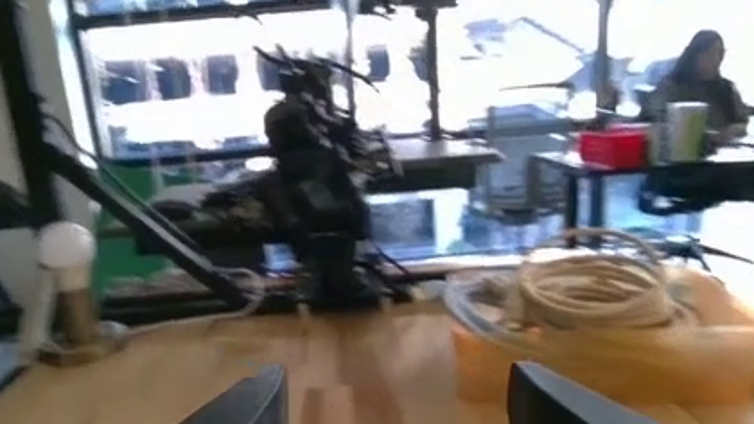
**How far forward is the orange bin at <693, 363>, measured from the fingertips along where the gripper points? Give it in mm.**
About 311 millimeters

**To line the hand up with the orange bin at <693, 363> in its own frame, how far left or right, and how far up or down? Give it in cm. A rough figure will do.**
26 centimeters right, 16 centimeters down

